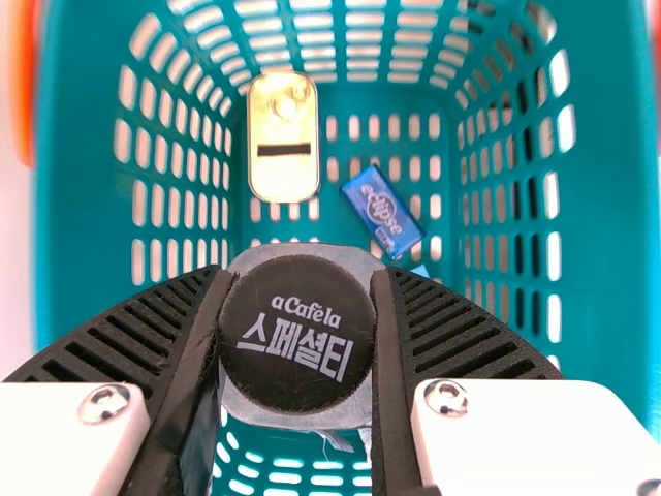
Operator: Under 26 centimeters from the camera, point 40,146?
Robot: yes
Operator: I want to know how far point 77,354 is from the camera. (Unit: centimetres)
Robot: roughly 8.3 centimeters
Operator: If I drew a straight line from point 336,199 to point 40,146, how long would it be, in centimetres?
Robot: roughly 23.5 centimeters
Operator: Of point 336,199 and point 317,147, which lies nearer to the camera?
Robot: point 317,147
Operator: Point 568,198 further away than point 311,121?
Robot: no
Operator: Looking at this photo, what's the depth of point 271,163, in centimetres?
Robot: roughly 31.5 centimeters
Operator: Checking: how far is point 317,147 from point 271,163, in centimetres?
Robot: roughly 3.9 centimeters
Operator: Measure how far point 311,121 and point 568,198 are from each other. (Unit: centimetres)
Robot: roughly 19.0 centimeters
